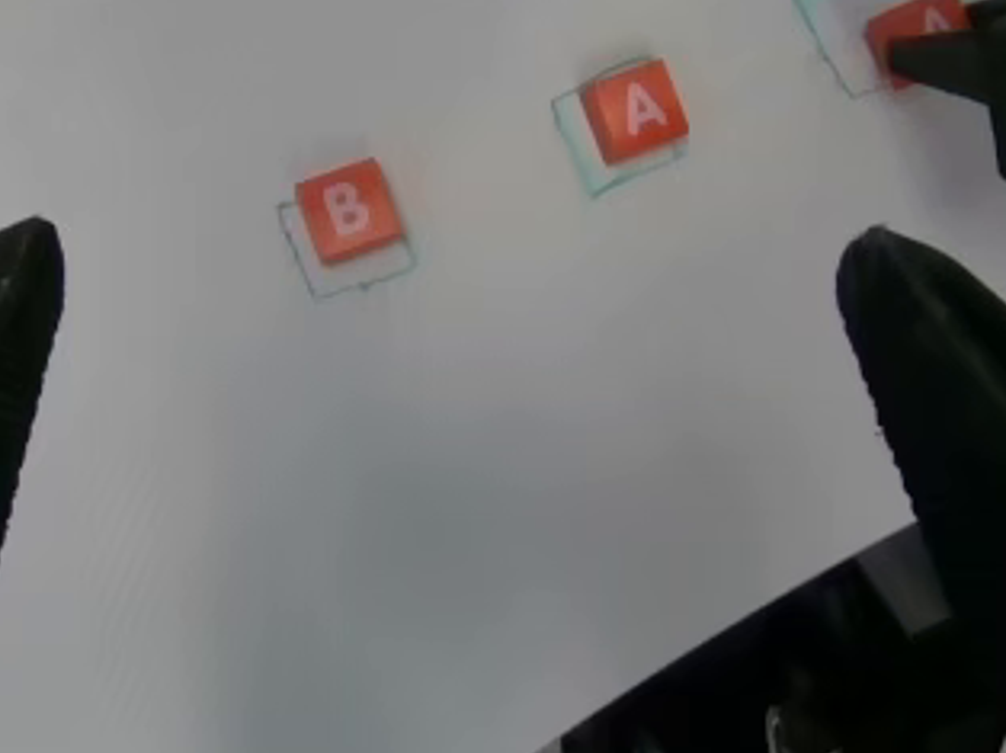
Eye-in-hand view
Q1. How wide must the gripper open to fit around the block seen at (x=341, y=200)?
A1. 3.1 centimetres

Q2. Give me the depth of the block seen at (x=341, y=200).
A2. 36.2 centimetres

